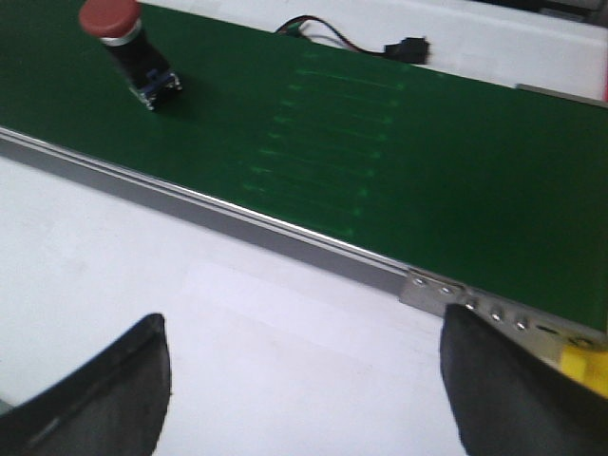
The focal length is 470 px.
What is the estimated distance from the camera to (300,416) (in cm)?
31.5

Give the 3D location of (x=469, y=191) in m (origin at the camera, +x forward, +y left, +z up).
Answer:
(0.297, -0.106, 0.016)

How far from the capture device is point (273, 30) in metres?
0.459

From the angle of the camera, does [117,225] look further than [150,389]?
Yes

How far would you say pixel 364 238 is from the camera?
0.951 ft

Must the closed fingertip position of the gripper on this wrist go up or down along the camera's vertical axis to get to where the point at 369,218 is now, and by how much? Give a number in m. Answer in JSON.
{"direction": "up", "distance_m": 0.031}

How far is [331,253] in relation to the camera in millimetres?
362

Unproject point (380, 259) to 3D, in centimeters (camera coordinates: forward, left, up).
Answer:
(28.9, -4.9, -2.6)

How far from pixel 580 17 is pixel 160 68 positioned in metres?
0.385

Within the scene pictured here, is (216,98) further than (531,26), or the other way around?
(531,26)

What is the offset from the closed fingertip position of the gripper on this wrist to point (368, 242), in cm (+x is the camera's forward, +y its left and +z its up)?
(17.2, -3.8, 1.6)

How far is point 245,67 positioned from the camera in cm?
35.4

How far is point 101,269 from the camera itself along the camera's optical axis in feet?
1.225

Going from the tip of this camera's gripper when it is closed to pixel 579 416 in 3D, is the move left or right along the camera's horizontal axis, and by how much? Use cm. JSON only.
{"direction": "right", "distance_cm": 3.7}

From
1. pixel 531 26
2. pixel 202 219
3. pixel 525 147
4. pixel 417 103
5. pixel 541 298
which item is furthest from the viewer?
pixel 531 26

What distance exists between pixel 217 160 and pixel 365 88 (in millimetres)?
117

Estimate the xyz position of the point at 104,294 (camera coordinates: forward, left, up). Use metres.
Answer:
(0.364, 0.152, -0.060)

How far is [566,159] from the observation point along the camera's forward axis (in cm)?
30.0

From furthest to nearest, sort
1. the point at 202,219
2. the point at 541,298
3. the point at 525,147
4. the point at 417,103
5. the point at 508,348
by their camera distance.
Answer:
1. the point at 202,219
2. the point at 417,103
3. the point at 525,147
4. the point at 541,298
5. the point at 508,348

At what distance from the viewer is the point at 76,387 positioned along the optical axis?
0.080m

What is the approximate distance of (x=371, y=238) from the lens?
289 mm

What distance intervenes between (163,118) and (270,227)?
115mm

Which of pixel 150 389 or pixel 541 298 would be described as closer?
pixel 150 389

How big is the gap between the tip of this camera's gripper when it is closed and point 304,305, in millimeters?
232

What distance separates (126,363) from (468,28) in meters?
0.447

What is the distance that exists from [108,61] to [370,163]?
0.224m

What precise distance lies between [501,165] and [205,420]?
258 mm
